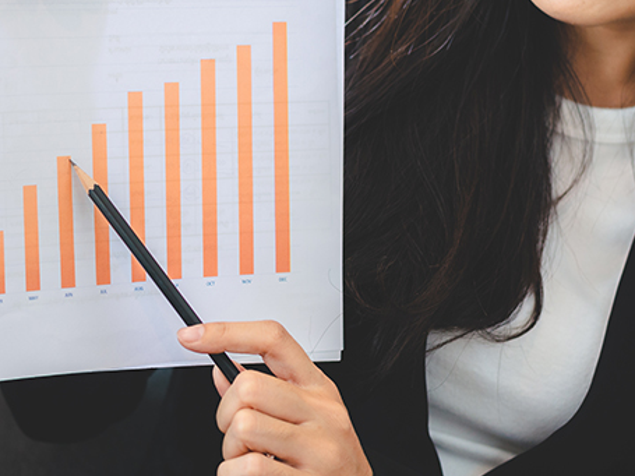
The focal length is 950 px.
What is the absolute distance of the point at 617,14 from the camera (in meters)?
0.73

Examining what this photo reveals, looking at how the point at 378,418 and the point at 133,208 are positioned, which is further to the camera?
the point at 378,418

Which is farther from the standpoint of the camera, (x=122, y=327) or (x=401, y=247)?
(x=401, y=247)

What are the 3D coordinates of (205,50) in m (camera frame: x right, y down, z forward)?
(-0.07, -0.11, 0.57)

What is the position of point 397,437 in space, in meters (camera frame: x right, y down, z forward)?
(0.06, 0.16, 0.77)

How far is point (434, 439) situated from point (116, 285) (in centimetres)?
37

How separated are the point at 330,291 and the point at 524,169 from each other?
0.26m

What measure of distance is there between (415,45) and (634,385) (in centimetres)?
32

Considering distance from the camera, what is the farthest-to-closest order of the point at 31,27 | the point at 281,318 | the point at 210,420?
the point at 210,420
the point at 281,318
the point at 31,27

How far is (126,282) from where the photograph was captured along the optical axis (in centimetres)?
58

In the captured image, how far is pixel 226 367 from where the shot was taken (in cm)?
57

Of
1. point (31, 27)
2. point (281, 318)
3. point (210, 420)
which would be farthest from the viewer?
point (210, 420)

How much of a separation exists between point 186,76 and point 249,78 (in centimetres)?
4

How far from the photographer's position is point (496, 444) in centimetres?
84

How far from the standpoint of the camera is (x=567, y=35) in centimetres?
85

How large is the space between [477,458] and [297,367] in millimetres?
314

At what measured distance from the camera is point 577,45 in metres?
0.85

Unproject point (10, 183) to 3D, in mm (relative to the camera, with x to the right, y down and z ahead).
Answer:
(-177, -31, 532)

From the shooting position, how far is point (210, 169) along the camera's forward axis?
0.59 metres

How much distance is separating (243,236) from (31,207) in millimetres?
138

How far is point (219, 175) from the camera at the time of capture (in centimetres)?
59

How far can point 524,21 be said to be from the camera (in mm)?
825
